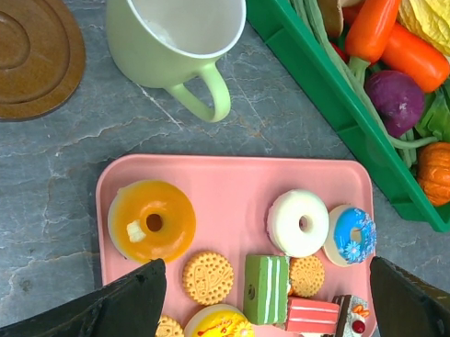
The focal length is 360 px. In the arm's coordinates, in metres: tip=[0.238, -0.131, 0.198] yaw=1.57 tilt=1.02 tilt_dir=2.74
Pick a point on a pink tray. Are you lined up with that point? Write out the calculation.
Pink tray: at (232, 191)
Spot straight below the gripper: (159, 252)
Gap right in the image ≈ 0.078 m
Gap up in the image ≈ 0.055 m
Image right, in the arm's axes = (cos(yaw), sin(yaw)) = (cos(1.57), sin(1.57)) = (0.001, 1.000)
Image up, in the arm's axes = (-sin(yaw), cos(yaw)) = (-1.000, 0.001)
Move = gap right × image right + gap up × image up = 0.078 × (0.001, 1.000) + 0.055 × (-1.000, 0.001) = (-0.055, 0.078) m
Target = tip + move = (0.238, -0.131) + (-0.055, 0.078) = (0.183, -0.053) m
Distance to move = √((-0.055)² + 0.078²) = 0.095 m
Lined up (within 0.02 m)? 0.095 ≥ 0.02, so no
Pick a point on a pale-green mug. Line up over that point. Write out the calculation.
Pale-green mug: at (162, 50)
Spot straight below the gripper: (159, 252)
Gap right in the image ≈ -0.018 m
Gap up in the image ≈ 0.128 m
Image right, in the arm's axes = (cos(yaw), sin(yaw)) = (cos(1.57), sin(1.57)) = (0.001, 1.000)
Image up, in the arm's axes = (-sin(yaw), cos(yaw)) = (-1.000, 0.001)
Move = gap right × image right + gap up × image up = -0.018 × (0.001, 1.000) + 0.128 × (-1.000, 0.001) = (-0.128, -0.018) m
Target = tip + move = (0.238, -0.131) + (-0.128, -0.018) = (0.110, -0.149) m
Distance to move = √((-0.128)² + (-0.018)²) = 0.129 m
Lined up already (within 0.02 m)? 0.129 ≥ 0.02, so no
